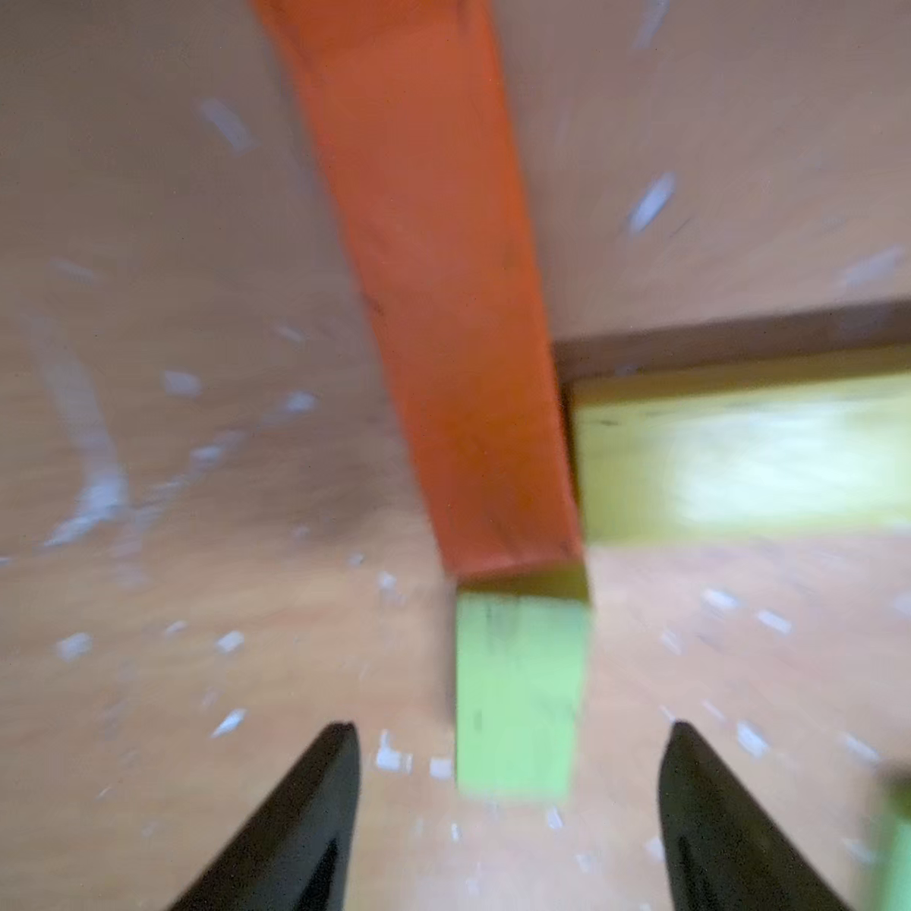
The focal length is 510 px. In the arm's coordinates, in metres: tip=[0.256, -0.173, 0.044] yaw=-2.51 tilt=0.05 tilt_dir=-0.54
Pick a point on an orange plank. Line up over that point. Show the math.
Orange plank: at (423, 275)
Where the gripper would land: (501, 658)
Offset right in the image: about -0.013 m
Offset up in the image: about 0.077 m
Image right, in the arm's axes = (cos(yaw), sin(yaw)) = (cos(-2.51), sin(-2.51)) = (-0.807, -0.590)
Image up, in the arm's axes = (-sin(yaw), cos(yaw)) = (0.590, -0.807)
Move = offset right * image right + offset up * image up = -0.013 * (-0.807, -0.590) + 0.077 * (0.590, -0.807) = (0.056, -0.054) m
New position = tip + move = (0.256, -0.173) + (0.056, -0.054) = (0.312, -0.227) m
Distance to move = sqrt(0.056^2 + (-0.054)^2) = 0.078 m
Lined up to begin with (within 0.02 m)? 0.078 >= 0.02, so no
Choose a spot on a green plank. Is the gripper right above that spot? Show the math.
Green plank: at (518, 693)
Where the gripper would land: (501, 658)
Offset right in the image: about 0.004 m
Offset up in the image: about -0.010 m
Image right, in the arm's axes = (cos(yaw), sin(yaw)) = (cos(-2.51), sin(-2.51)) = (-0.807, -0.590)
Image up, in the arm's axes = (-sin(yaw), cos(yaw)) = (0.590, -0.807)
Move = offset right * image right + offset up * image up = 0.004 * (-0.807, -0.590) + (-0.010) * (0.590, -0.807) = (-0.009, 0.006) m
New position = tip + move = (0.256, -0.173) + (-0.009, 0.006) = (0.247, -0.167) m
Distance to move = sqrt((-0.009)^2 + 0.006^2) = 0.011 m
Lined up (within 0.02 m)? 0.011 < 0.02, so yes
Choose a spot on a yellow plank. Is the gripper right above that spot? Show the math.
Yellow plank: at (858, 450)
Where the gripper would land: (501, 658)
Offset right in the image: about 0.066 m
Offset up in the image: about 0.047 m
Image right, in the arm's axes = (cos(yaw), sin(yaw)) = (cos(-2.51), sin(-2.51)) = (-0.807, -0.590)
Image up, in the arm's axes = (-sin(yaw), cos(yaw)) = (0.590, -0.807)
Move = offset right * image right + offset up * image up = 0.066 * (-0.807, -0.590) + 0.047 * (0.590, -0.807) = (-0.026, -0.077) m
New position = tip + move = (0.256, -0.173) + (-0.026, -0.077) = (0.230, -0.250) m
Distance to move = sqrt((-0.026)^2 + (-0.077)^2) = 0.081 m
Lined up (within 0.02 m)? 0.081 >= 0.02, so no
